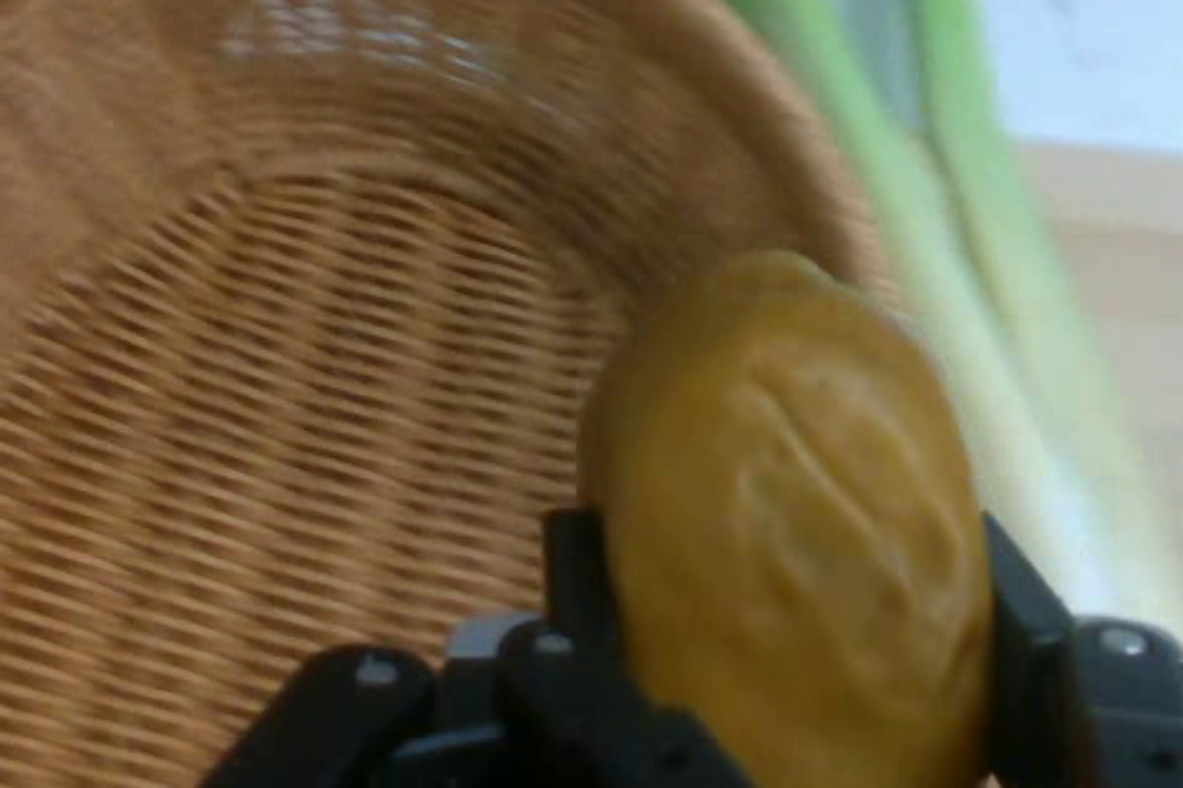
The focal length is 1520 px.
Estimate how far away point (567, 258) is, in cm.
36.8
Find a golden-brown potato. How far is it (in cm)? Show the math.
Location: (796, 527)
Edge pixels: (617, 601), (978, 503)
Size in pixels = √((978 − 617)² + (601 − 503)²) = 374 px
Physical size ≈ 3.9 cm
Depth = focal length × physical size ÷ size in pixels = 1520 × 3.9 ÷ 374 = 15.9 cm
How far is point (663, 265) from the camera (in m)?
0.357
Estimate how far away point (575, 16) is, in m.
0.360
